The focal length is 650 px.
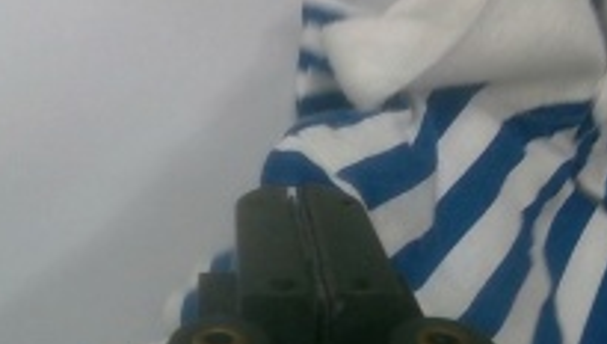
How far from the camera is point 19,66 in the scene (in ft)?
0.797

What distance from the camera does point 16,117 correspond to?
0.741 ft

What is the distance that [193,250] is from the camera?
205 mm

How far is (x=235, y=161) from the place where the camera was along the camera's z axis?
23.5cm

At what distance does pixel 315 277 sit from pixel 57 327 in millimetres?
120

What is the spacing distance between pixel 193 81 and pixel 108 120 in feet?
0.134

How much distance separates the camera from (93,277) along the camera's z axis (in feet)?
0.624

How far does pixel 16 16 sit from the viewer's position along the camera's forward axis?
10.35 inches

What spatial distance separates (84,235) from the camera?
0.653ft

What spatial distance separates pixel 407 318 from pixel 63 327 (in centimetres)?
13.0

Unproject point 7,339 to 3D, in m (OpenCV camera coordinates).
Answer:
(-0.083, 0.047, 0.171)

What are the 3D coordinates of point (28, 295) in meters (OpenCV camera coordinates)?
(-0.082, 0.036, 0.181)

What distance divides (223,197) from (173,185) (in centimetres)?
1.8

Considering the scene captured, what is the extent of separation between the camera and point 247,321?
74 millimetres

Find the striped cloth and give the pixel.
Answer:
[519,229]
